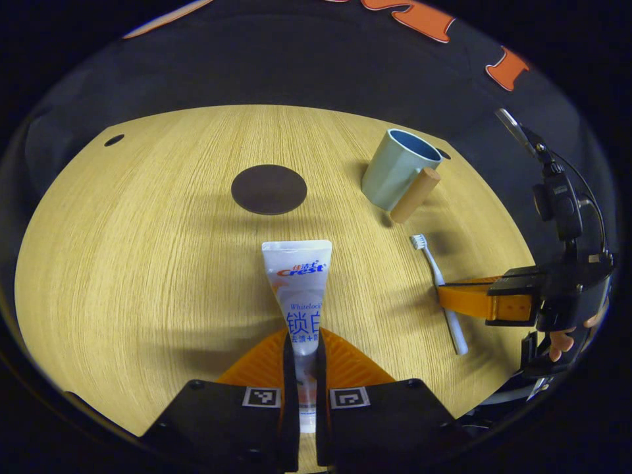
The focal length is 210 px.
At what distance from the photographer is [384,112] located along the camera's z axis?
47.1 centimetres

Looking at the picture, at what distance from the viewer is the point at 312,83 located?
1.204ft

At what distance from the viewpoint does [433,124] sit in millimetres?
498

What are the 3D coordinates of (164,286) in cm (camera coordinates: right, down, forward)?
(-15.2, 5.7, 16.5)

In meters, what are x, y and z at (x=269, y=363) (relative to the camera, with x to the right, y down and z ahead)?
(-0.021, 0.067, 0.078)

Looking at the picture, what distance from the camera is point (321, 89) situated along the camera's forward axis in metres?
0.389

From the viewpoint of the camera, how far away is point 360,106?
45.4 cm

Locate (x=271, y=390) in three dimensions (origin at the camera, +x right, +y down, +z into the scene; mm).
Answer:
(-15, 65, 56)

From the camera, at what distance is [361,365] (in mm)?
78

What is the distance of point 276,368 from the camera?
0.247 ft

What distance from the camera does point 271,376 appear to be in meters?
0.069

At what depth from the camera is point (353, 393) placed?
5.6 centimetres
